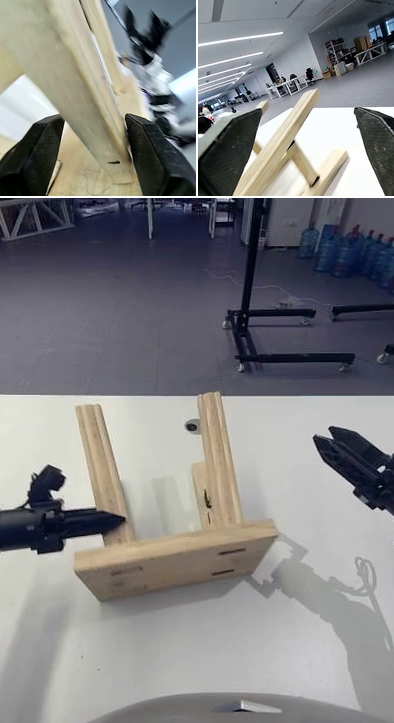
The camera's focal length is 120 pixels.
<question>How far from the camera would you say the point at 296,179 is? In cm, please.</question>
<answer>30.4 cm.</answer>
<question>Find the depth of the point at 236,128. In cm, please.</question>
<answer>7.0 cm.</answer>
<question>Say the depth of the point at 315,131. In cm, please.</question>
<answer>48.1 cm.</answer>
